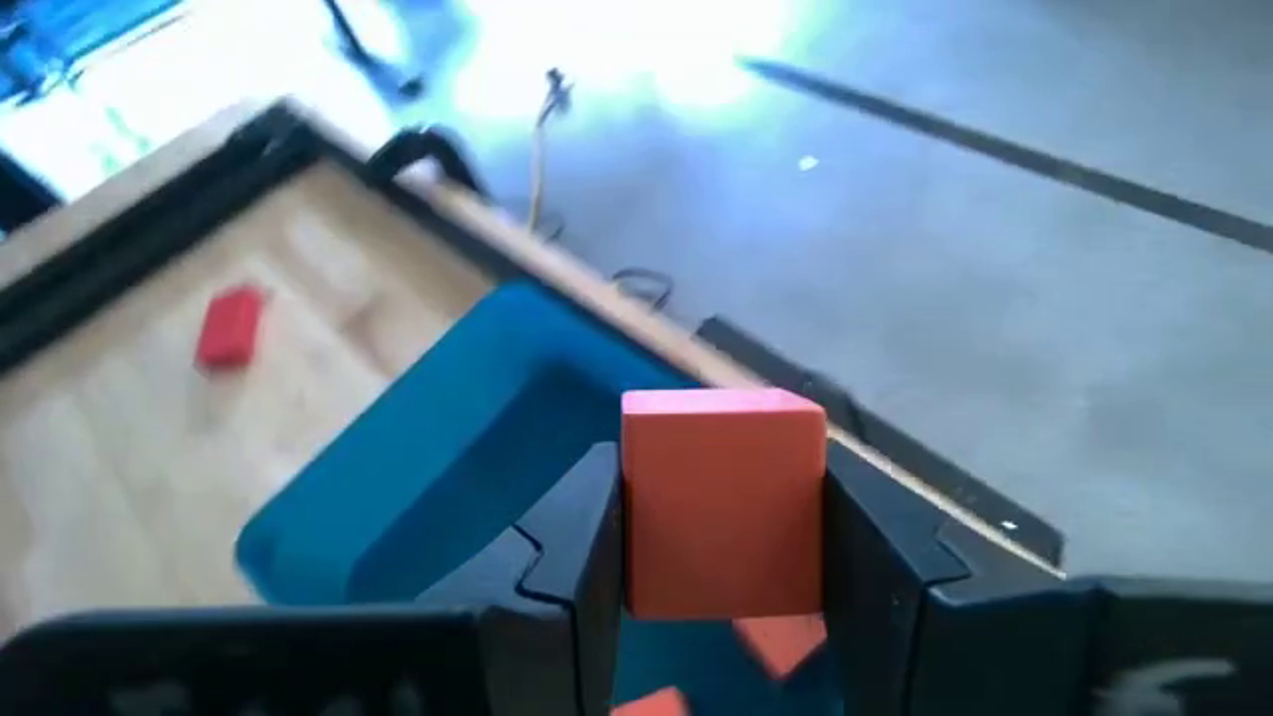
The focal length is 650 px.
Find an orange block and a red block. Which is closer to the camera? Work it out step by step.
Orange block: at (723, 448), depth ~ 9.1 cm
Red block: at (231, 319), depth ~ 45.1 cm
Compare the depths: 9.1 < 45.1
Answer: orange block
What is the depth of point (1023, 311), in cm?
133.6
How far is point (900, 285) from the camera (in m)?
1.423
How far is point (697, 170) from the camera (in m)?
1.737
